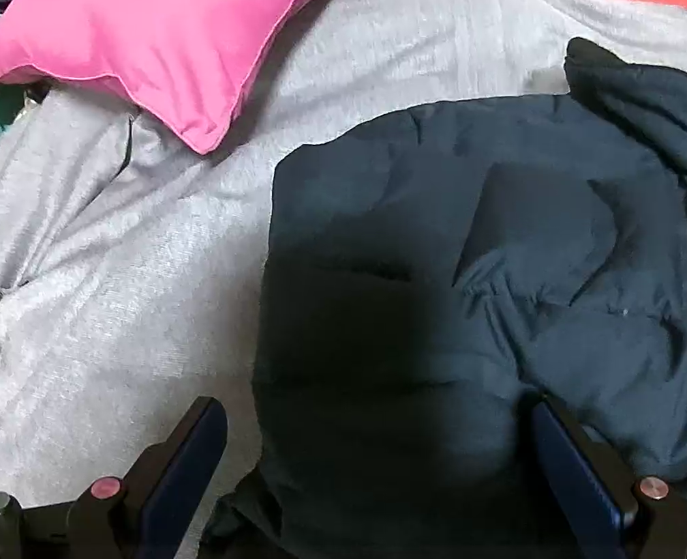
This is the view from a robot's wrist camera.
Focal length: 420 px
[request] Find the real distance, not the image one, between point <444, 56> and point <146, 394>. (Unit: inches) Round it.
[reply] 13
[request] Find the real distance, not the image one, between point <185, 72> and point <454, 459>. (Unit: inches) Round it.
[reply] 11
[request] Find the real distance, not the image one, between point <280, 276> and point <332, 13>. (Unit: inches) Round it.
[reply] 12
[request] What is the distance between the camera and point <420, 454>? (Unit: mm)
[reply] 111
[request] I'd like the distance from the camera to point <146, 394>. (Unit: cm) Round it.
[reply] 19
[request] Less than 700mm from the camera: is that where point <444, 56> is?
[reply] yes
